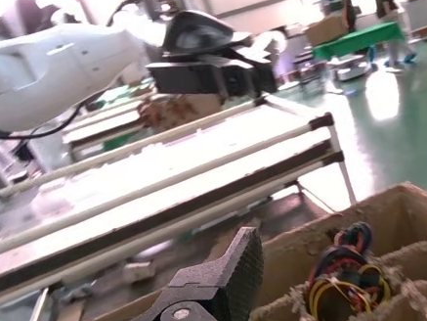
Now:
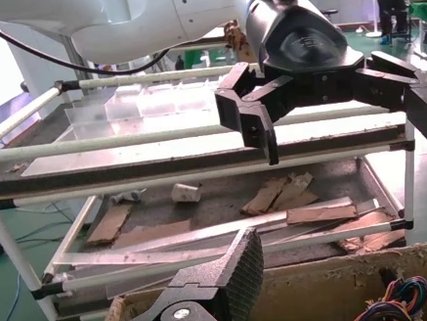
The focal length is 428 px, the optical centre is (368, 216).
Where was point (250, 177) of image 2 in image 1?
[199, 239]
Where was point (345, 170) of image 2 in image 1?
[291, 206]
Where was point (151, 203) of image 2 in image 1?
[105, 292]
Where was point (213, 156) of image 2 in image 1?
[154, 216]
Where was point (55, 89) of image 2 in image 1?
out of view
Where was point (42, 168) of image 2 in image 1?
out of view
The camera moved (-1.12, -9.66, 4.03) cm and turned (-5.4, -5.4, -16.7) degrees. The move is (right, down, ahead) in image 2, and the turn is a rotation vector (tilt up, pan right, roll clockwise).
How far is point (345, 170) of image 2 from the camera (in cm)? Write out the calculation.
Same point in image 1: (291, 206)
Lens distortion: small
Without the rotation = (291, 206) rotated by (5.4, 5.4, 16.7) degrees = (343, 150)
Parallax in y = 150 - 170 = -20 px
Pixels from centre = 150 - 216 = -66 px
Depth = (focal length · move down - pixels from centre · move ahead) / parallax = (428 · (-9.66) - (-66) · 4.03) / (-20) = (-4134.48 - (-265.98)) / (-20) = -3868.5 / (-20) = 193.4 cm
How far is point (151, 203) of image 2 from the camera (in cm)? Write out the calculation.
Same point in image 1: (105, 292)
Lens distortion: small
Without the rotation = (105, 292) rotated by (5.4, 5.4, 16.7) degrees = (154, 180)
Parallax in y = 180 - 203 = -23 px
Pixels from centre = 180 - 216 = -36 px
Depth = (focal length · move down - pixels from centre · move ahead) / parallax = (428 · (-9.66) - (-36) · 4.03) / (-23) = (-4134.48 - (-145.08)) / (-23) = -3989.4 / (-23) = 173.5 cm
